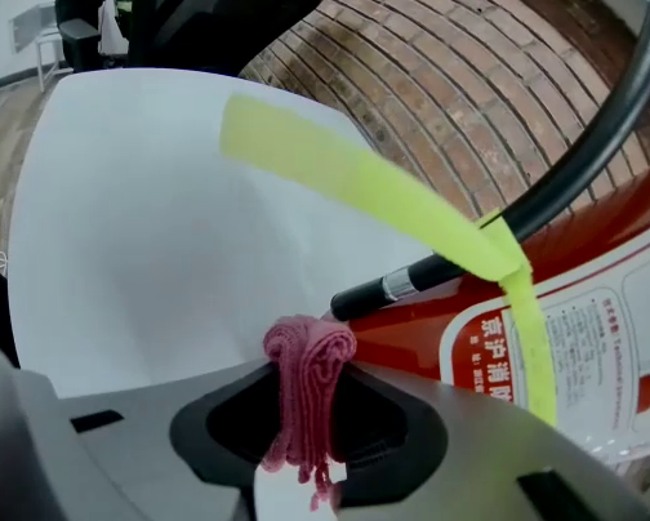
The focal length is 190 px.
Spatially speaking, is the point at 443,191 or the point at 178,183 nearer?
the point at 178,183

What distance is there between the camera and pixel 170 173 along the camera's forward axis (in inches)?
5.36

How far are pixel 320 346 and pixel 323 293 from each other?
10.3cm

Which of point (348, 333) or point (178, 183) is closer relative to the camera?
point (348, 333)

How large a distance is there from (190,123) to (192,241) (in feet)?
0.502

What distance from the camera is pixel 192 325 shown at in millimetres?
112

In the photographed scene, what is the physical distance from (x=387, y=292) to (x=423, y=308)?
1.9 cm

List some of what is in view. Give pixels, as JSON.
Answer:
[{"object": "red fire extinguisher", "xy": [626, 299]}]

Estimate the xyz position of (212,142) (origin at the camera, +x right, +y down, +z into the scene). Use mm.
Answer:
(-121, -131, 175)

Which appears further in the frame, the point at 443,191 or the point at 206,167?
the point at 443,191

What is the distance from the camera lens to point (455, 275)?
0.237ft

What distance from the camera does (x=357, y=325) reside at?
115 mm

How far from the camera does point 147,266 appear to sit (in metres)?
0.105

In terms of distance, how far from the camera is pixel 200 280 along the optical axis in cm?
12.6

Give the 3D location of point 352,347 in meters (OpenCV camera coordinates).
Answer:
(0.015, 0.046, 0.098)

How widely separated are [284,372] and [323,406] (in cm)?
2.7

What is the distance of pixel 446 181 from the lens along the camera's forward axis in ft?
1.234

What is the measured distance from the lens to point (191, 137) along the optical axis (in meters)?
0.161
